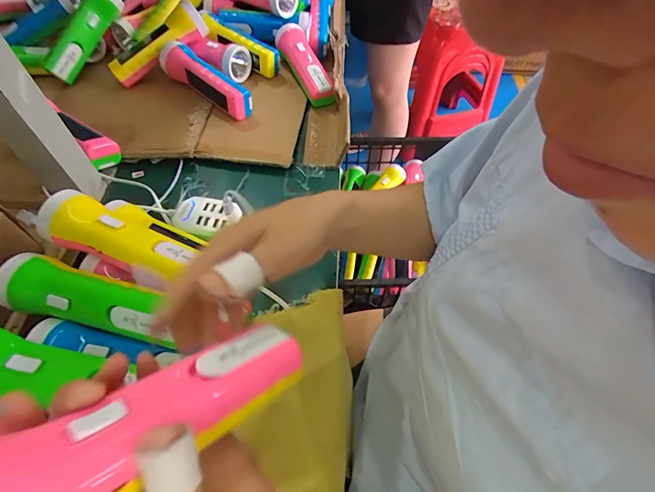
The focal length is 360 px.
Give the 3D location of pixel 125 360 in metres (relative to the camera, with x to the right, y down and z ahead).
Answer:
(-0.102, 0.058, 0.181)

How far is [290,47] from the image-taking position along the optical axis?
584 millimetres

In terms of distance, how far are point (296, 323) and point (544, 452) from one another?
9.21 inches

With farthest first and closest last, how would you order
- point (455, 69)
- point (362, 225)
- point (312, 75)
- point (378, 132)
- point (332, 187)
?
point (455, 69) → point (378, 132) → point (312, 75) → point (332, 187) → point (362, 225)

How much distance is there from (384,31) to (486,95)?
26.68 inches

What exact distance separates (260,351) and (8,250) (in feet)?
1.010

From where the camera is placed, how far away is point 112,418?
15.0 cm

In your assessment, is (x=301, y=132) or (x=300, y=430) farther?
(x=301, y=132)

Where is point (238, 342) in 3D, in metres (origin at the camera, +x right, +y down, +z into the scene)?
(-0.052, 0.056, 0.208)

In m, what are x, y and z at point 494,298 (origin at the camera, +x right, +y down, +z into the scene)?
(0.093, 0.029, 0.200)

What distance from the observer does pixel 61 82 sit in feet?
1.911

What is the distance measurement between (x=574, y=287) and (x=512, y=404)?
0.241ft

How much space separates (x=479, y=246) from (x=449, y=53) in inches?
48.75

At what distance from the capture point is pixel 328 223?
0.260m

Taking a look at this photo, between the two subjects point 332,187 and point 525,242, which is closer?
point 525,242

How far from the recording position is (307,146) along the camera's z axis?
510 mm

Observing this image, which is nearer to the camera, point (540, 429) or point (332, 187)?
point (540, 429)

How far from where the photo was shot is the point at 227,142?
1.620 feet

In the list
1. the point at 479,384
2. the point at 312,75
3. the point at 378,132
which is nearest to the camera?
the point at 479,384

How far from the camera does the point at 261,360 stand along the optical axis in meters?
0.201

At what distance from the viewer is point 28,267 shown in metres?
0.304

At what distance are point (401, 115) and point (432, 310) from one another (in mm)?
985

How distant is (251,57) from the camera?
1.908ft
